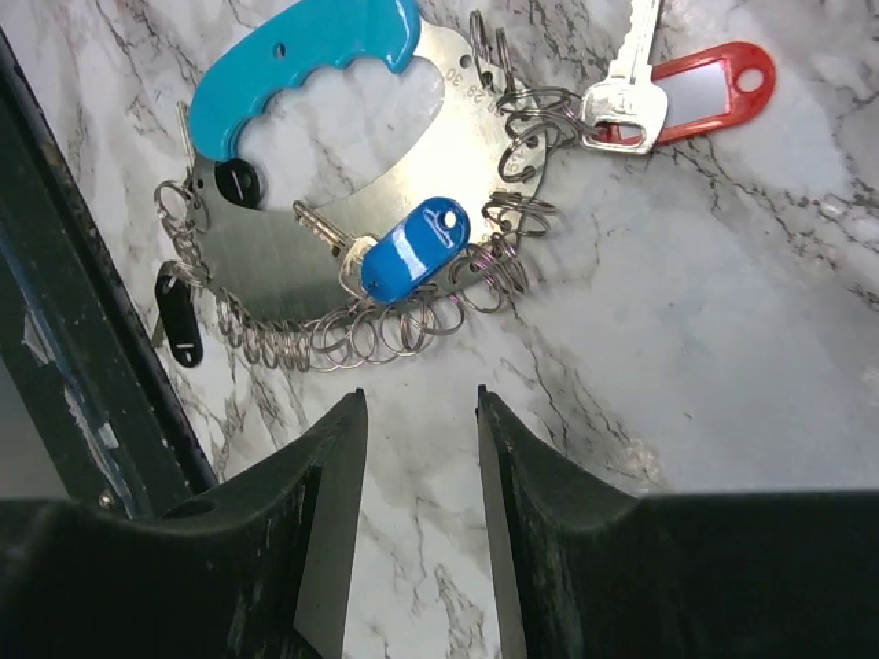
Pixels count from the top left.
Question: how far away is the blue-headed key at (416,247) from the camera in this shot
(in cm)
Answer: 19.7 cm

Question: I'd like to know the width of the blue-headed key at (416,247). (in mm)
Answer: 23 mm

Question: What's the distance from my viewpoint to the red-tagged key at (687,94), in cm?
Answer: 15.5 cm

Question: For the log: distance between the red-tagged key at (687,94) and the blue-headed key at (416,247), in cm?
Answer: 9.9 cm

